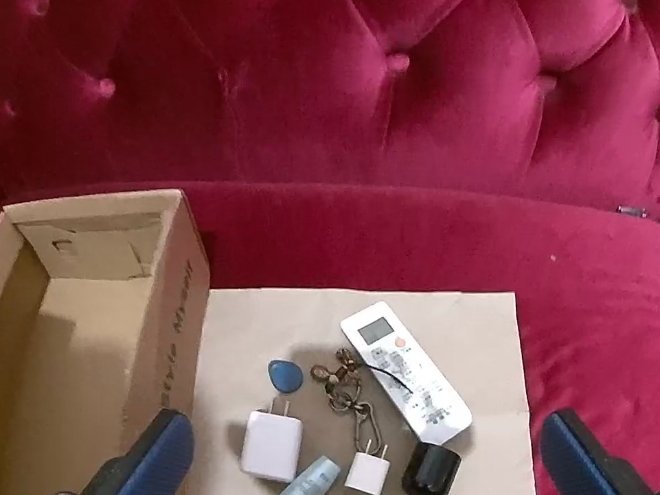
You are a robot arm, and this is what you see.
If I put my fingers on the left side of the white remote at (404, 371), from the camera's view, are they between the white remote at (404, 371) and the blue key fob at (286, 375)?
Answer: Yes
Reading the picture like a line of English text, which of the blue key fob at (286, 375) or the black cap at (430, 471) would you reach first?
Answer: The blue key fob
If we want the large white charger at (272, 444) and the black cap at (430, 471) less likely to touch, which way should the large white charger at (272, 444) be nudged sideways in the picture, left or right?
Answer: Left
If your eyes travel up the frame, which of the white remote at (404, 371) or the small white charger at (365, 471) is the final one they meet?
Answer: The white remote
